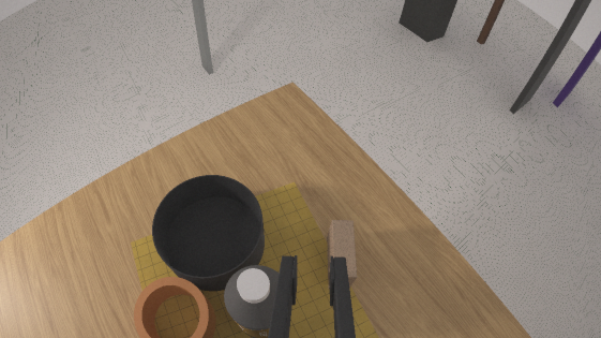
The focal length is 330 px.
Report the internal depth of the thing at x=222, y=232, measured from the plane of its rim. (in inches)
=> 2.3 in
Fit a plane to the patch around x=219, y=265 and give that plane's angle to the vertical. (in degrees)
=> 90°
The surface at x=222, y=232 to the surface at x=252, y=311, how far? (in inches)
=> 7.5 in
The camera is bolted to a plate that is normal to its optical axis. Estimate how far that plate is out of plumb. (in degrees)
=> 55°
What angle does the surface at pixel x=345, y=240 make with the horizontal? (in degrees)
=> 0°
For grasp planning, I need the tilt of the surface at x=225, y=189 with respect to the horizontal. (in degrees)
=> 90°
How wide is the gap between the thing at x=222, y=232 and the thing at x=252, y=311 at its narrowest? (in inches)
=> 0.7 in
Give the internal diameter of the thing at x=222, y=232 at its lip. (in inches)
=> 5.7 in
